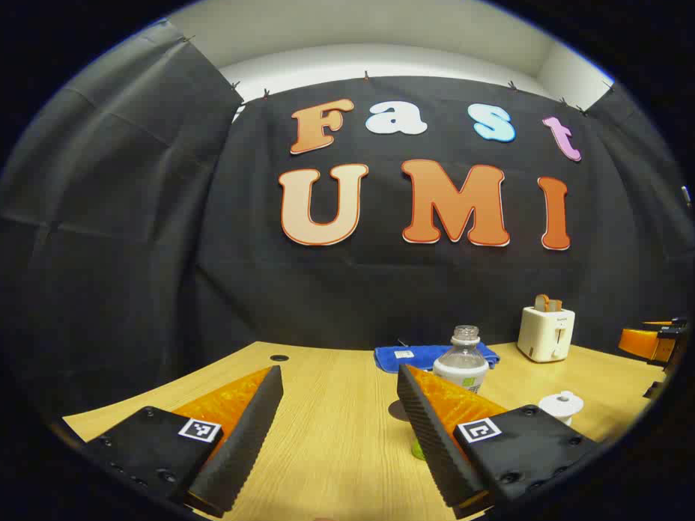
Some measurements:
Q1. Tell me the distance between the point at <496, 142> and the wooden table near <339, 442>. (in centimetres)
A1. 120.2 cm

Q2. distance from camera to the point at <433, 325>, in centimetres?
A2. 77.8 cm

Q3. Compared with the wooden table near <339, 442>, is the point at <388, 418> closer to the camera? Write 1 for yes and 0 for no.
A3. 0

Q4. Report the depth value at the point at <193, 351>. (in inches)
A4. 32.1 in

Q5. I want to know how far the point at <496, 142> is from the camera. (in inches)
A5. 29.9 in

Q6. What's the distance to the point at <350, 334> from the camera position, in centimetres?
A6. 80.8 cm

